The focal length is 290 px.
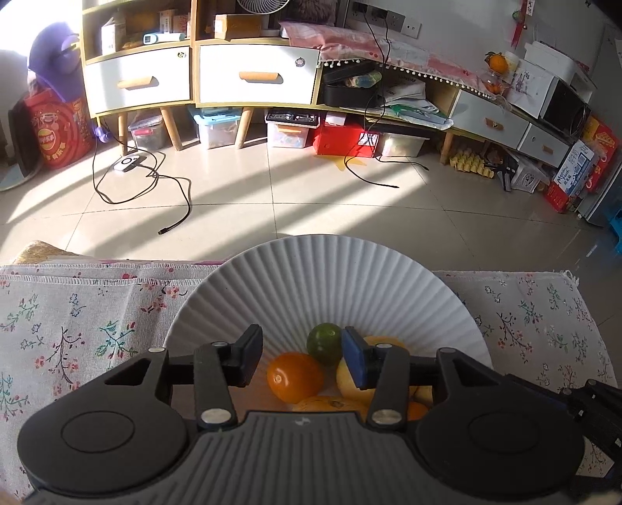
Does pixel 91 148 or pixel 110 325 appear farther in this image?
pixel 91 148

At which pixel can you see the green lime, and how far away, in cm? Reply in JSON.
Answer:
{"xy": [325, 344], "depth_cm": 17.1}

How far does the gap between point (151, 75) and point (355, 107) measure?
0.667 metres

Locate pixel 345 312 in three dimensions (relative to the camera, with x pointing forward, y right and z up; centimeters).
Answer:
(20.2, 3.0, -3.3)

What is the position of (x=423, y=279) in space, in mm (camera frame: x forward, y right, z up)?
(201, 90, -10)

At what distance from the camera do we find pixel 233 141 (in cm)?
95.1

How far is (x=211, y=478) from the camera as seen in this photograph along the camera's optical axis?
41 mm

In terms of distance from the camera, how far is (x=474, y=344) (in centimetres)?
17.2

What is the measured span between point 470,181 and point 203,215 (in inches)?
43.09

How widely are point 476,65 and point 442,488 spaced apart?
150.7cm

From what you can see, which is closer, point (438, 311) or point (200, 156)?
point (438, 311)

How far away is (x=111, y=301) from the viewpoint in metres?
0.187

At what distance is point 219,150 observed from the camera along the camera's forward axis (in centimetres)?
93.9

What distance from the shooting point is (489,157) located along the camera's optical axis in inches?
47.79

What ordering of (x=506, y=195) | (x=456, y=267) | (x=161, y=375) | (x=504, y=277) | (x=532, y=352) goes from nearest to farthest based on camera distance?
1. (x=161, y=375)
2. (x=532, y=352)
3. (x=504, y=277)
4. (x=456, y=267)
5. (x=506, y=195)

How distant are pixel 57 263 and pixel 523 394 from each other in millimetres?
325

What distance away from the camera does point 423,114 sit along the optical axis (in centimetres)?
86.1

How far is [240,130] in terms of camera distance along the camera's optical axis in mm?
904
